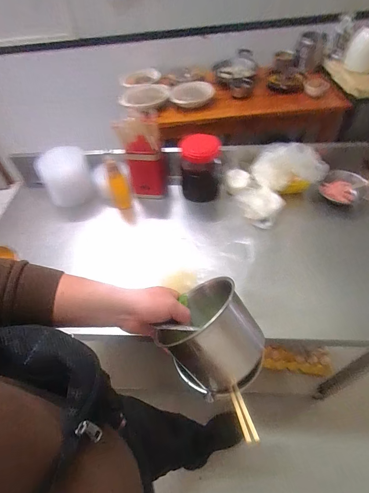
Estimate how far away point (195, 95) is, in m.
1.566
